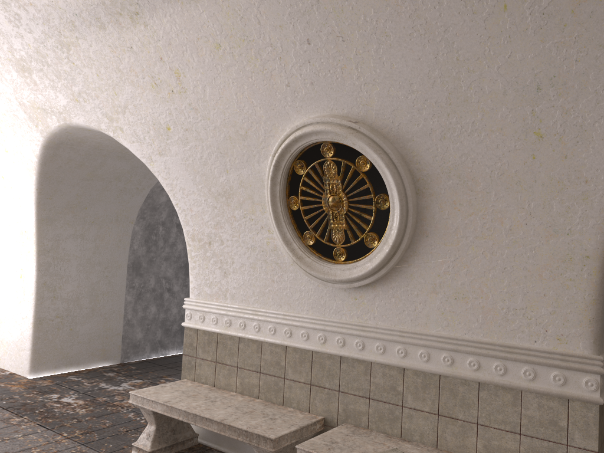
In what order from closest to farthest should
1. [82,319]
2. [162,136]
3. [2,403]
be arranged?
[162,136], [2,403], [82,319]

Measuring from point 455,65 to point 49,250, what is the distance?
549 centimetres

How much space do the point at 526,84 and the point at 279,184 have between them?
1.83m

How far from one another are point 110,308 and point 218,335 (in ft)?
10.9

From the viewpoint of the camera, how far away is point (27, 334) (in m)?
6.43

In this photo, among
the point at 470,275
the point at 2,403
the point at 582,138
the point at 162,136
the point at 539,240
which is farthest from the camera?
the point at 2,403

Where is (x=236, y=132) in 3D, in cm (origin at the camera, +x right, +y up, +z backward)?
(-51, 73, -408)

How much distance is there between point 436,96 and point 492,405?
1896 mm

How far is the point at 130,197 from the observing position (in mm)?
7111

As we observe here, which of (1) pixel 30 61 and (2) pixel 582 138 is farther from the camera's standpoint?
(1) pixel 30 61

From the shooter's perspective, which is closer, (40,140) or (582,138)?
(582,138)

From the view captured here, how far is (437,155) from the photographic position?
3241 mm

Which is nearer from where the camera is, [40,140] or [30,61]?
[30,61]

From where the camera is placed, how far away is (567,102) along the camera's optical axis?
2734 mm

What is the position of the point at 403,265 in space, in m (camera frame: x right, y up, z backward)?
(0.68, -0.26, -3.54)

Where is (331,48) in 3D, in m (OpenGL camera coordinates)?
(0.18, 1.12, -3.28)

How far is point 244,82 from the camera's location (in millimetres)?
3791

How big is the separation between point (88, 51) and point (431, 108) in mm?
2949

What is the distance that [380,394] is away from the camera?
142 inches

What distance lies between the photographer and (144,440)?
166 inches

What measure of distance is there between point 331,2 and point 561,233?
1.88 m

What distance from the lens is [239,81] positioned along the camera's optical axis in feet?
12.5

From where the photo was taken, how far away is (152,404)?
4076 mm
